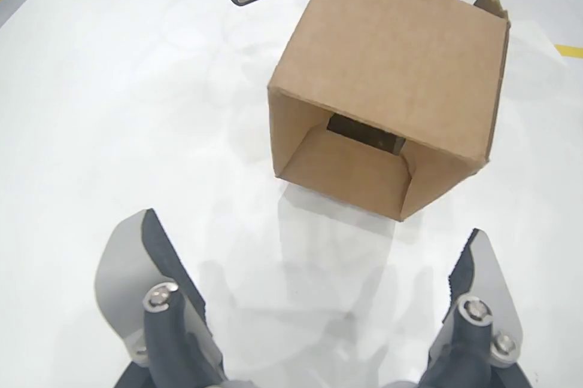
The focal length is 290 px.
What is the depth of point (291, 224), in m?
0.176
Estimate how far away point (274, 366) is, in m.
0.138
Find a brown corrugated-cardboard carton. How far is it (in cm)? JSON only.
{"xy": [384, 87], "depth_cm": 10.2}
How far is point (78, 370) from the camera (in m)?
0.128
